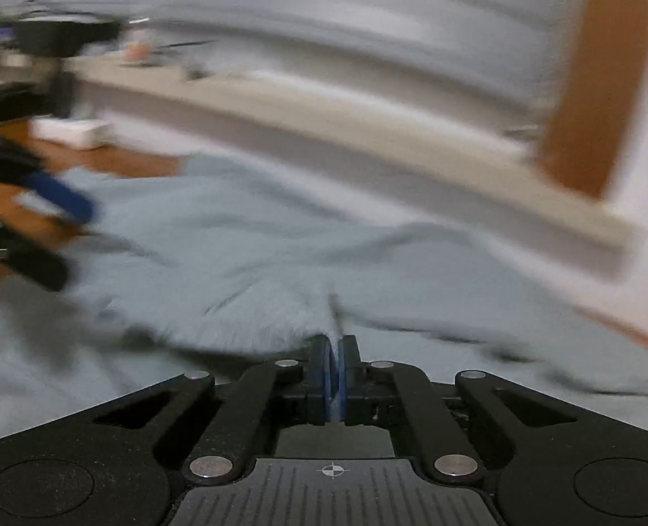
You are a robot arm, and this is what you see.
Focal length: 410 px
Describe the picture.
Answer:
A black gripper holds part of a crumpled light grey cloth spread over a surface, with a pale ledge behind it and another dark tool at the left edge.
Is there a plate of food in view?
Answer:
No, there is no plate of food in view.
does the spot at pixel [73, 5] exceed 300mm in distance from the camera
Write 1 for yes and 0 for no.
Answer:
1
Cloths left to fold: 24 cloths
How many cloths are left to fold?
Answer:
24 cloths
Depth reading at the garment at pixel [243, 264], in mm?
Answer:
Depth: 302mm.
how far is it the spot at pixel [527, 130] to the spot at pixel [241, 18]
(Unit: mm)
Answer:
That's roughly 376mm.
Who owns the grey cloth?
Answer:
I can't tell from the photo who owns it.
